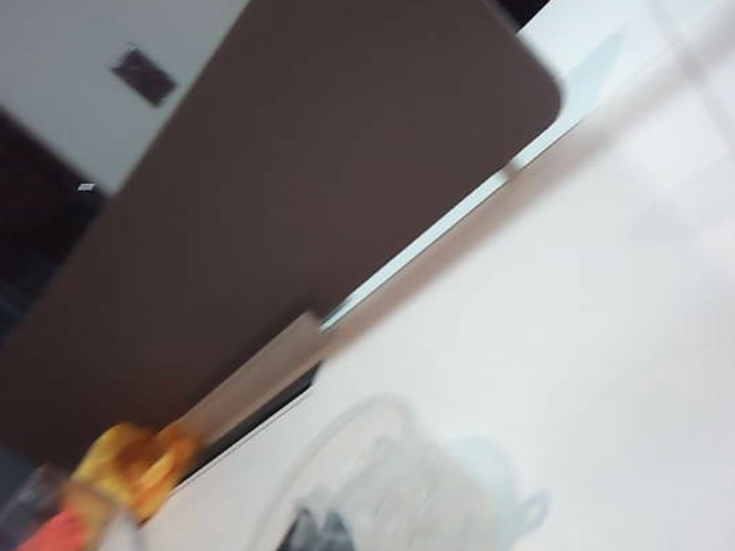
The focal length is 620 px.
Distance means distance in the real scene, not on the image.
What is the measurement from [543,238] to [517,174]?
19.1 centimetres

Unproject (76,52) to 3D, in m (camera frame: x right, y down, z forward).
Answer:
(-0.986, -0.758, 2.139)

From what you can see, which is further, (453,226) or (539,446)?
(453,226)

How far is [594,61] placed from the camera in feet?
2.528

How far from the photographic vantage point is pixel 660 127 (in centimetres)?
51.2

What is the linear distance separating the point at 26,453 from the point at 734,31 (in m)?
1.330

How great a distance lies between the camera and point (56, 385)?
3.565 feet

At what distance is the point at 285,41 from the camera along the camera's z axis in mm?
664

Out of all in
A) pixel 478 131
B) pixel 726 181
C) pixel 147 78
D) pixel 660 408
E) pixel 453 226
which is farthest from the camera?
pixel 147 78

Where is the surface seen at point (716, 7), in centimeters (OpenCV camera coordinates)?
(33.1, -25.4, 58.4)

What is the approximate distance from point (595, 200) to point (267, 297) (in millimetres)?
499

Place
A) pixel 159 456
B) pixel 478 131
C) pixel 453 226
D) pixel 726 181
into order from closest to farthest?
pixel 726 181
pixel 478 131
pixel 453 226
pixel 159 456

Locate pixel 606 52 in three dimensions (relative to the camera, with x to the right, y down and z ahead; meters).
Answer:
(0.292, -0.273, 0.756)

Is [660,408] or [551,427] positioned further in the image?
[551,427]

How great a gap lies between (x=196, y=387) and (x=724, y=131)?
84.0 cm

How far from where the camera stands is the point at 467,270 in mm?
638

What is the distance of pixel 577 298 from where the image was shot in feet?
1.435

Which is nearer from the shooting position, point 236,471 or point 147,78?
point 236,471

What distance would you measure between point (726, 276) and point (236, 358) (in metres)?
0.754

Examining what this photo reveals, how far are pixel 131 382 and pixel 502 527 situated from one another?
2.777 ft

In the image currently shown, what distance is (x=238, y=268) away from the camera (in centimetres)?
85.9

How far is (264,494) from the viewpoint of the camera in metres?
0.656

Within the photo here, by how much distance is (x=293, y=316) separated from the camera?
88.9 centimetres
